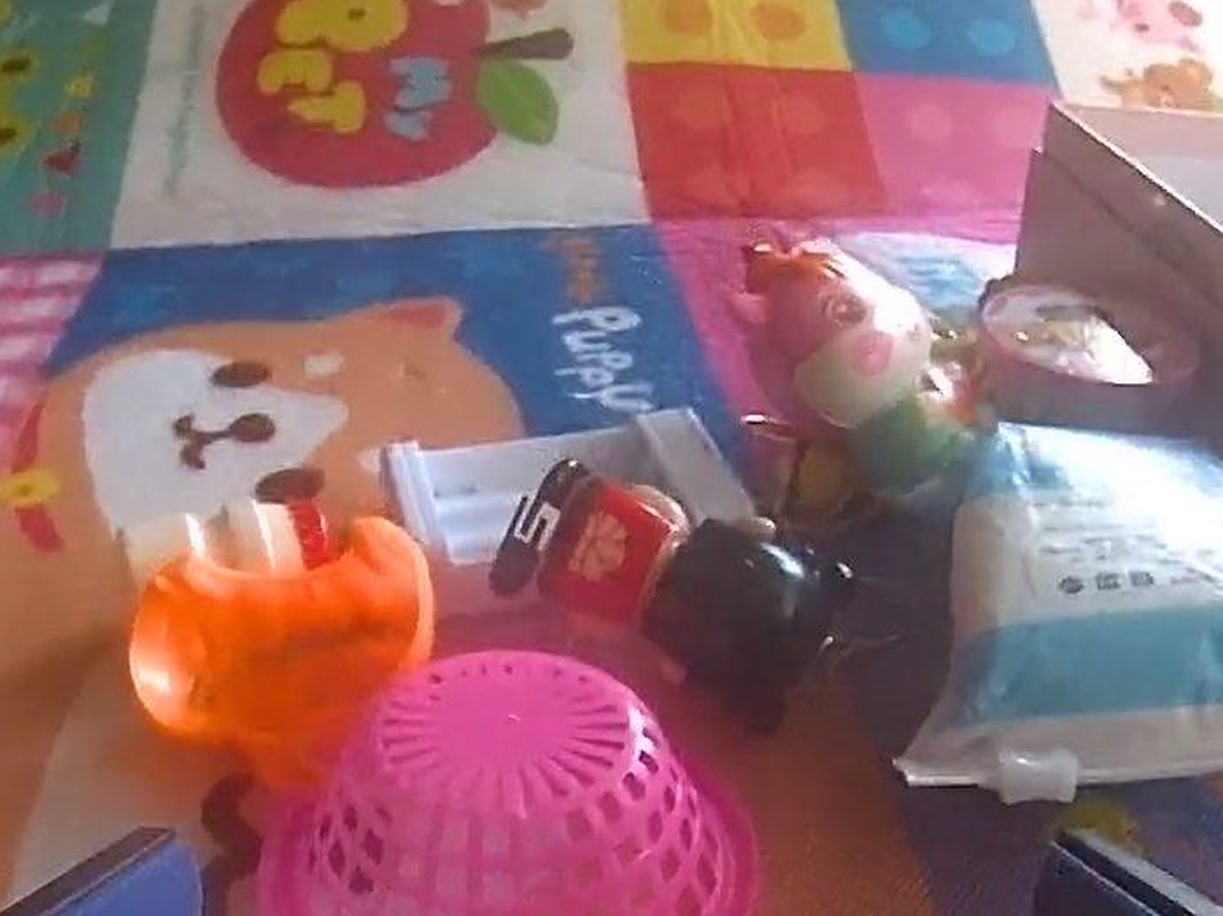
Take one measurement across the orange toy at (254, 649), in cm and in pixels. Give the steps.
Actual size: about 5.5 cm
Opposite edges: (171, 740), (376, 517)
Size in pixels = sqrt((376 - 171)^2 + (740 - 517)^2) = 303 px
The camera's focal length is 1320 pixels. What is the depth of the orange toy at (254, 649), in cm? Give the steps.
Depth = focal length * actual size / size in pixels = 1320 * 5.5 / 303 = 24.0 cm
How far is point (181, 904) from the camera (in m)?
0.127
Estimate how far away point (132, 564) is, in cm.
27.2
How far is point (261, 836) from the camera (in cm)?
21.8
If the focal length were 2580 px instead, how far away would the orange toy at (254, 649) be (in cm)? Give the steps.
Depth = focal length * actual size / size in pixels = 2580 * 5.5 / 303 = 46.8 cm
